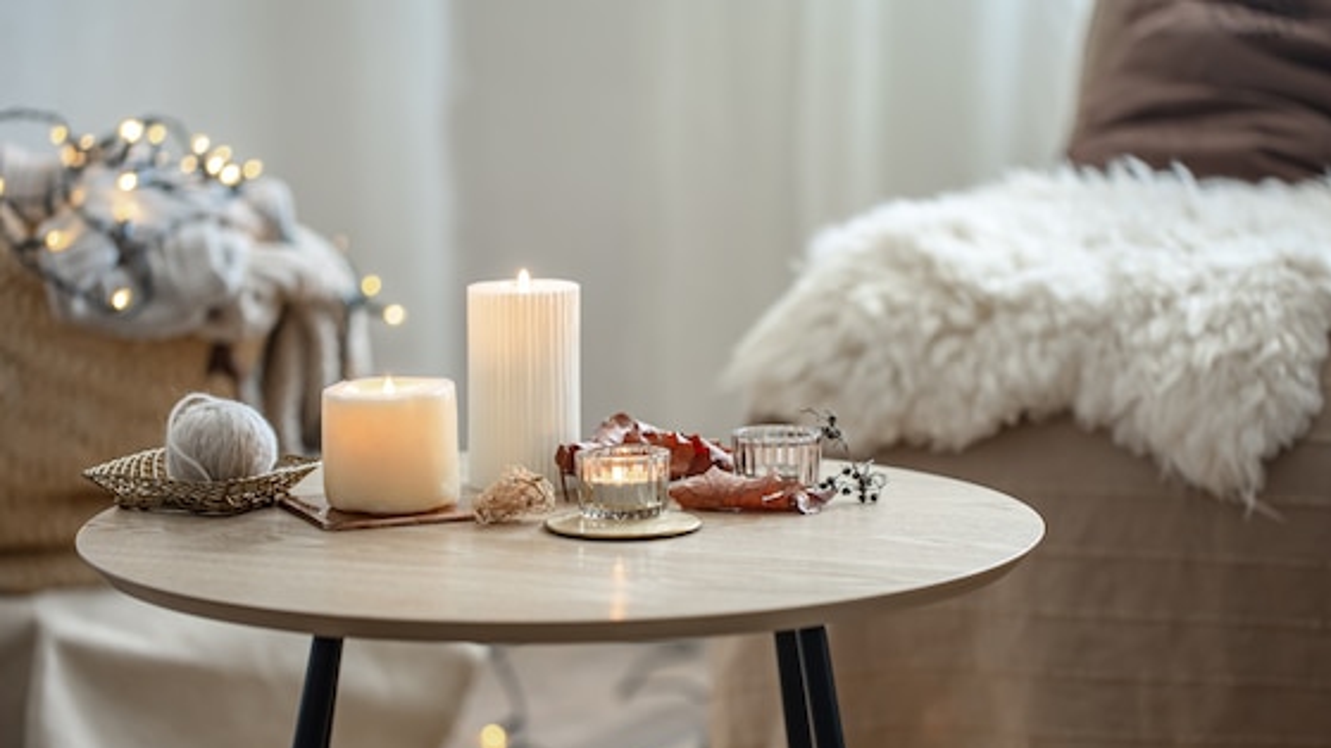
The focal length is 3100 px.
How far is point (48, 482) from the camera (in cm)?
219.2
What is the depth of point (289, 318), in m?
2.269
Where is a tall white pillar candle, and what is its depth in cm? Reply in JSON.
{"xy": [520, 375], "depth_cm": 171.9}
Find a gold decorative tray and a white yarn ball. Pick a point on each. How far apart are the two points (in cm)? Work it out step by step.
Gold decorative tray: pixel (194, 494), depth ≈ 166.2 cm
White yarn ball: pixel (217, 439), depth ≈ 166.4 cm
Offset across the image ≈ 3.2 cm
Depth offset = 166.4 - 166.2 = 0.2 cm
Straight-line distance = sqrt(offset across the image^2 + depth offset^2) = sqrt(3.2^2 + 0.2^2) = 3.2 cm
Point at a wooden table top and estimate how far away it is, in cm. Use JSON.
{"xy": [563, 568], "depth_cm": 155.4}
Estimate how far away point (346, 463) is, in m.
1.657
